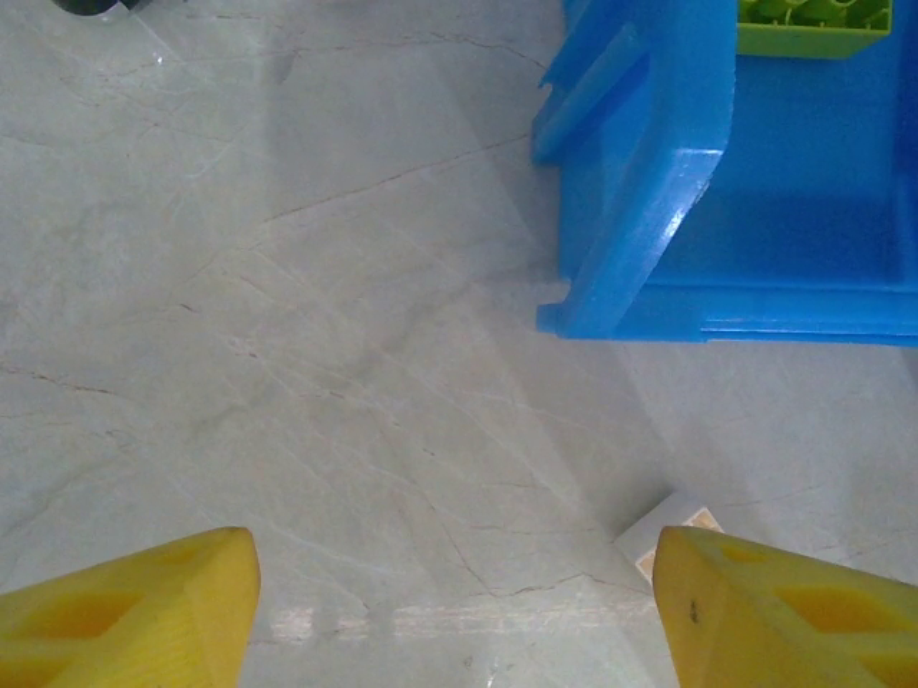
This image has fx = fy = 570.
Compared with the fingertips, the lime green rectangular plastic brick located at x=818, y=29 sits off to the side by 12.0 cm to the right.
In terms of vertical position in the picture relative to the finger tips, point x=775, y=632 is further down.
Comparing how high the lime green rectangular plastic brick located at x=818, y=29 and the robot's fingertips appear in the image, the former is higher.
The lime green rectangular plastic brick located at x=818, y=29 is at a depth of 18.3 cm.
